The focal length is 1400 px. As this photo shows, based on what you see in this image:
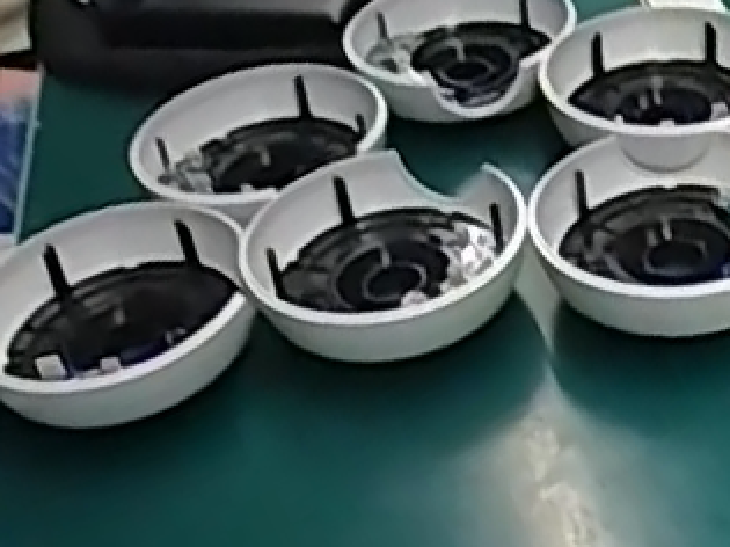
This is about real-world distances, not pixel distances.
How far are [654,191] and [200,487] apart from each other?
232mm

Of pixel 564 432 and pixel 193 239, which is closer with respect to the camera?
pixel 564 432

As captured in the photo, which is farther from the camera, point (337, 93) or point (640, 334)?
point (337, 93)

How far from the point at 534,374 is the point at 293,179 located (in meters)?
0.140

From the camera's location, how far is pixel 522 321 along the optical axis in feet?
1.911

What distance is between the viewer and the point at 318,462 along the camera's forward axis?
559 millimetres

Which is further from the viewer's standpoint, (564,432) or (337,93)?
(337,93)

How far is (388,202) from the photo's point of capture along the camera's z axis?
634mm

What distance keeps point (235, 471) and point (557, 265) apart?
5.89 inches

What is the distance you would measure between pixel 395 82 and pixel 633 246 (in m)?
0.170

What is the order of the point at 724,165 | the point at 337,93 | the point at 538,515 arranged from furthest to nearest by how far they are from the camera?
the point at 337,93
the point at 724,165
the point at 538,515

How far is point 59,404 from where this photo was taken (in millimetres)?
543

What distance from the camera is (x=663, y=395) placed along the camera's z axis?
538 millimetres

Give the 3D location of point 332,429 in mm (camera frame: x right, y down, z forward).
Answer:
(-12, 62, 569)

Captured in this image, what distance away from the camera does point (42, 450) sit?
0.571m

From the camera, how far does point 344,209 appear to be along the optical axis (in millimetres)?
633

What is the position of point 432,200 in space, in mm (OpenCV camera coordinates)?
(30, -33, 630)

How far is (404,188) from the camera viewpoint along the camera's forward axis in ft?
2.078

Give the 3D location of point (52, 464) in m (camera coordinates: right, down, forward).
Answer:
(-0.121, 0.074, 0.569)

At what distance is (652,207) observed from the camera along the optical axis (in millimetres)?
608

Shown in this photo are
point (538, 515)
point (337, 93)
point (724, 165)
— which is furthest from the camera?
point (337, 93)

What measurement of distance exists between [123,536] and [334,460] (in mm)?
83

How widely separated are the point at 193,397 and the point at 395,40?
10.58 inches
